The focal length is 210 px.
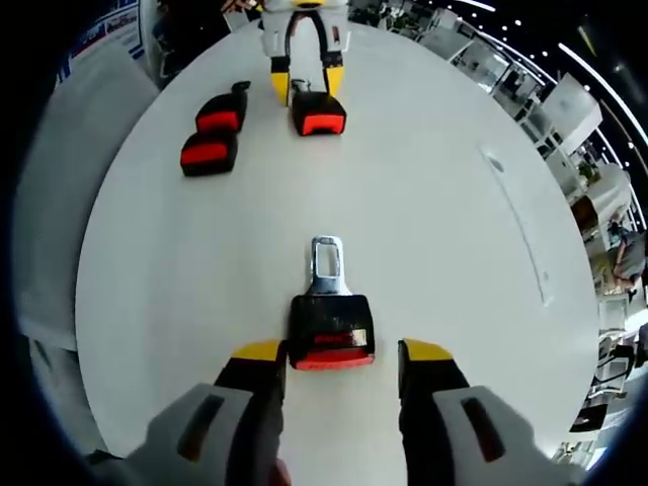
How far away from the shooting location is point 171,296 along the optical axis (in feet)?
0.398

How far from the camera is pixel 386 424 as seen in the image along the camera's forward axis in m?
0.113

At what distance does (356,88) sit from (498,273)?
0.332 m

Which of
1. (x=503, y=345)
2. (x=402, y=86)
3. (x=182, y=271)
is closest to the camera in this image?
(x=182, y=271)

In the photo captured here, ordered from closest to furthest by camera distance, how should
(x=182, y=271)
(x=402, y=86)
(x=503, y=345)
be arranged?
(x=182, y=271)
(x=503, y=345)
(x=402, y=86)

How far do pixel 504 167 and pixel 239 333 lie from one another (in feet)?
1.555

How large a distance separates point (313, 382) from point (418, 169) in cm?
22.6

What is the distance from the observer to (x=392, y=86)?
30.9 centimetres

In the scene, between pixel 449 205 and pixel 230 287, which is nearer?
pixel 230 287

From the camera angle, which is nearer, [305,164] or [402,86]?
[305,164]

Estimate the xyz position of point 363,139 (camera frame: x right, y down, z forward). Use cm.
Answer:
(3.6, -12.2, 21.6)

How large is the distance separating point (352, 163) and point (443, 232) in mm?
110

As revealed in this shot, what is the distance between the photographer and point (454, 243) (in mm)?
184

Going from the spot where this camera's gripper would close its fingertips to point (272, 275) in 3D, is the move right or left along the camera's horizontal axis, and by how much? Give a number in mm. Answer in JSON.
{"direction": "left", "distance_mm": 44}

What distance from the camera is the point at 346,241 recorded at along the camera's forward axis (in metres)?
0.163

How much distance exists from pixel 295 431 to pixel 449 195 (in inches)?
10.26

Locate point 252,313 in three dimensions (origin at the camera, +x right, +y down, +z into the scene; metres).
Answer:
(-0.052, 0.043, 0.130)

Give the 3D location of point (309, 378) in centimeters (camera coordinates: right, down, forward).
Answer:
(-1.4, 8.4, 12.1)

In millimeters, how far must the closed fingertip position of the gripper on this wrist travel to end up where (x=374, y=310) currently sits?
38

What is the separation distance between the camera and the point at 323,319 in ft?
0.370

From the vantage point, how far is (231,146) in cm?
15.5

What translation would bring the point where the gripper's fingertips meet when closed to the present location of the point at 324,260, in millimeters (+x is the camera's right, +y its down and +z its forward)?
(-9, -53, 26)

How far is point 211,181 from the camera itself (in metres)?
0.162

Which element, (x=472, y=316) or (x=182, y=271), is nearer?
(x=182, y=271)

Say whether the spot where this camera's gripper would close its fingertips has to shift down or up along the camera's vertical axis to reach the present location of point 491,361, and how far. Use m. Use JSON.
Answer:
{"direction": "down", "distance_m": 0.049}

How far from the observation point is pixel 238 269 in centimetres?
13.9

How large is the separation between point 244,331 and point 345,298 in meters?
0.070
